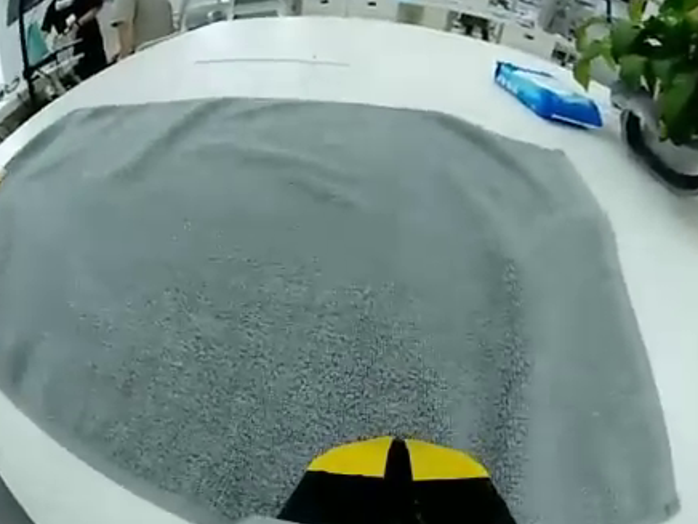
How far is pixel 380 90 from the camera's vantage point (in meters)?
0.361

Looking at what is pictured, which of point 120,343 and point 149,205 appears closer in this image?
point 120,343

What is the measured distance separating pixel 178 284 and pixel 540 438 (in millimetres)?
182

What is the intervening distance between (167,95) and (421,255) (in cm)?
41.8

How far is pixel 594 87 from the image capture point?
0.626m

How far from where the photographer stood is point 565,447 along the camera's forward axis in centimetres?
10.1

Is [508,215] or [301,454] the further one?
[508,215]

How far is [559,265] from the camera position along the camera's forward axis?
17.1cm

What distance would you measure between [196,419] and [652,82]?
528 millimetres

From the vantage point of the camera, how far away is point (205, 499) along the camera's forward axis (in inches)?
3.68

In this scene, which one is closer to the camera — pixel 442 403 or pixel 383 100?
pixel 442 403

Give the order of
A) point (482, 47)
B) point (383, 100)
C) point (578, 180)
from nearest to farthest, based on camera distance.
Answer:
point (578, 180)
point (383, 100)
point (482, 47)

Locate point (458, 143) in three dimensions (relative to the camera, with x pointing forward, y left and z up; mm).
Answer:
(263, -90, 101)

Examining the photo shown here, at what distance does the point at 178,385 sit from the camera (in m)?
0.123

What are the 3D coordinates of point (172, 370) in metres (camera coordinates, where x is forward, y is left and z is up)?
(0.128, 0.078, -0.045)

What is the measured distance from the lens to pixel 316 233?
18.4 centimetres

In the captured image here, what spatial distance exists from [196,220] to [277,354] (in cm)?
10.6

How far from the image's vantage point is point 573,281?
0.163 metres

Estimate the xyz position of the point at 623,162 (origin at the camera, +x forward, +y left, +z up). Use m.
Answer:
(0.307, -0.335, 0.133)

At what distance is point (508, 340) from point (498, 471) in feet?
0.200

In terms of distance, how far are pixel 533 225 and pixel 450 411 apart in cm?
13.9

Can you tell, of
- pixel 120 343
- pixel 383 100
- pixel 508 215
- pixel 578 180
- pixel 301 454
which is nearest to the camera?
pixel 301 454

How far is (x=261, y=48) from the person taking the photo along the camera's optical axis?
53.5 cm
